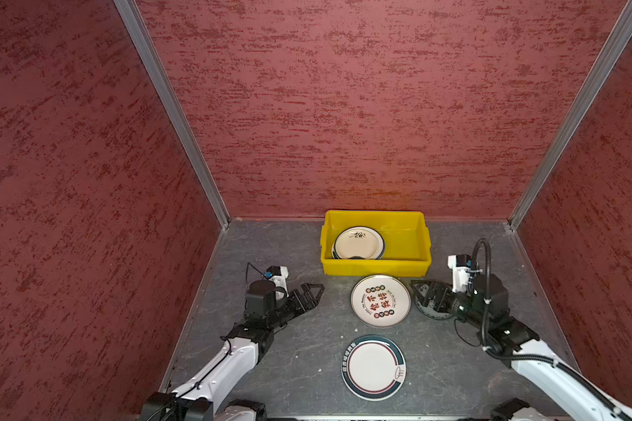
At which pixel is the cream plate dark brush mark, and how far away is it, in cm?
(352, 242), 111.2 cm
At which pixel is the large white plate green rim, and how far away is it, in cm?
(376, 369), 85.6 cm
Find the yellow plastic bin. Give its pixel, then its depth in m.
(407, 242), 1.150 m
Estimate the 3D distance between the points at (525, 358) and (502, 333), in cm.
6.0
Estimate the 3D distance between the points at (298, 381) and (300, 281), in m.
0.337
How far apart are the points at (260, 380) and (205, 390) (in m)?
0.414
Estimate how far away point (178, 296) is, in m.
0.957
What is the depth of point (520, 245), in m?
1.246
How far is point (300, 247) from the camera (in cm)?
115.7
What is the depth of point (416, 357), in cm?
88.5
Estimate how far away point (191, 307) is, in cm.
103.8
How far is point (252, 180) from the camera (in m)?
1.134
